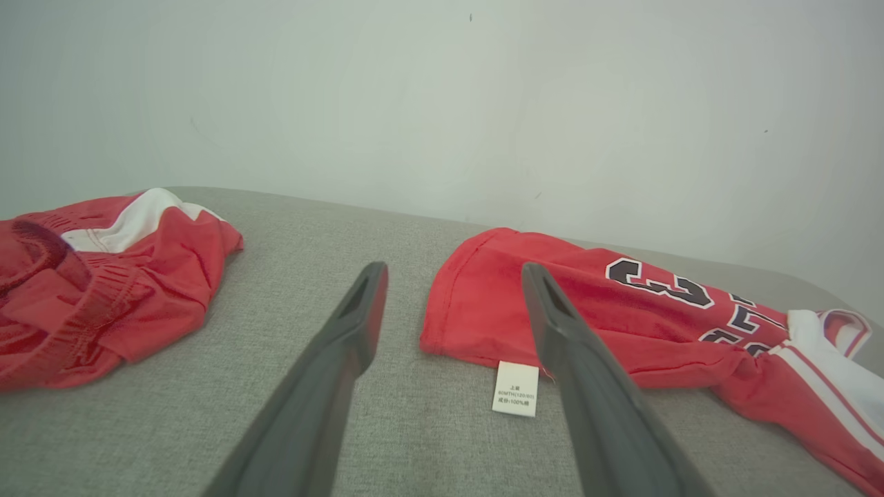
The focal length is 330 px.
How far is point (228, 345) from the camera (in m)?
0.211
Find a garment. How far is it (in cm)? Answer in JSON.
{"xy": [756, 368], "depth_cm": 23.2}
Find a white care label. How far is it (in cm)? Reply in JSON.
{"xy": [516, 375], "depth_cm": 21.6}
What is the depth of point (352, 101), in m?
0.532
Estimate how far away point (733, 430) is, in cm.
22.1
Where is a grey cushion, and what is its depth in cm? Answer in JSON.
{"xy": [130, 435], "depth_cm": 16.0}
